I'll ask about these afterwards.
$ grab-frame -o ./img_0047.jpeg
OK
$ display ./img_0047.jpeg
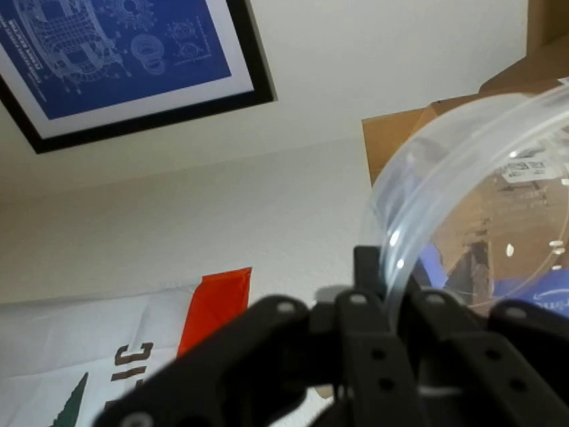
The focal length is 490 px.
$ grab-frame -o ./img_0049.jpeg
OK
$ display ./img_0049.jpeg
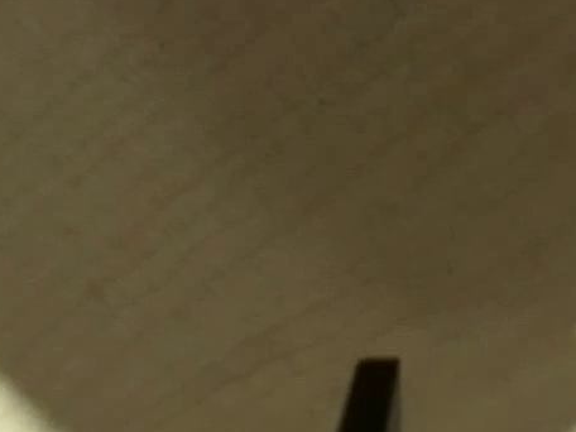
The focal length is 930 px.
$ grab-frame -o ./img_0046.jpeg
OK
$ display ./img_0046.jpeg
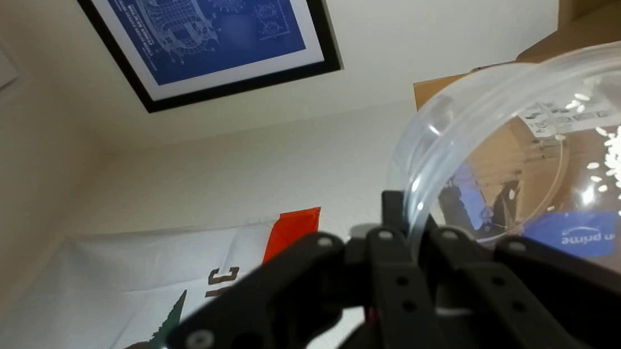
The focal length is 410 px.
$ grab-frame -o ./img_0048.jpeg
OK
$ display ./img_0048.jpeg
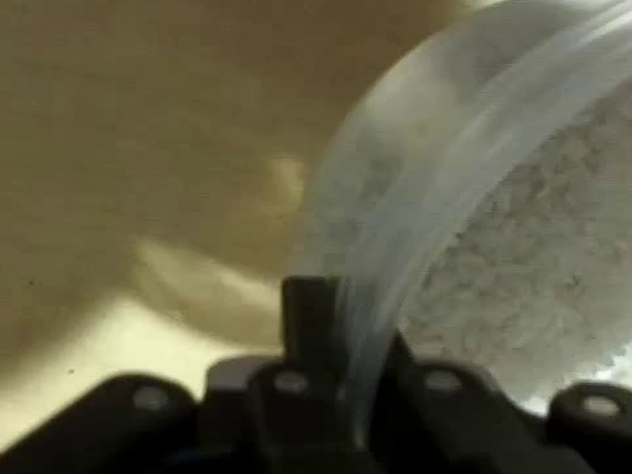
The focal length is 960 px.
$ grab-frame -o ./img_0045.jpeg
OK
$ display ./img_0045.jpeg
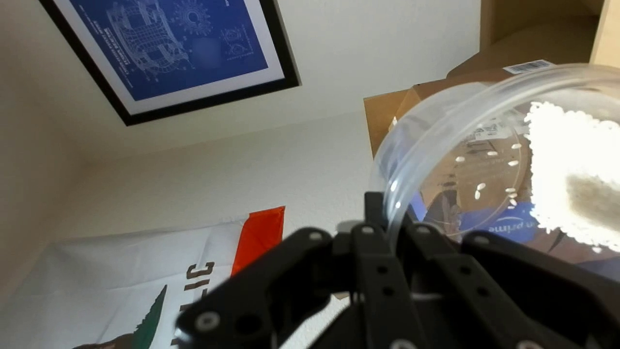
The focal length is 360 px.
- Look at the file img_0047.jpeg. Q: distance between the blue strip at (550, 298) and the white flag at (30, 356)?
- Measured in 3D, the distance from the blue strip at (550, 298) to the white flag at (30, 356) is 110.0 centimetres.
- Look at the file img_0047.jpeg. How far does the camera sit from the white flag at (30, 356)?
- Looking through the camera, the white flag at (30, 356) is about 104.5 centimetres away.
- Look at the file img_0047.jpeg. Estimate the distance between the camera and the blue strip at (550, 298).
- The blue strip at (550, 298) sits 19.8 centimetres from the camera.
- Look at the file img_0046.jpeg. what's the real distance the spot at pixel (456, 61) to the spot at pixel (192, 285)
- From the spot at pixel (456, 61) to the spot at pixel (192, 285) it is 104.3 centimetres.
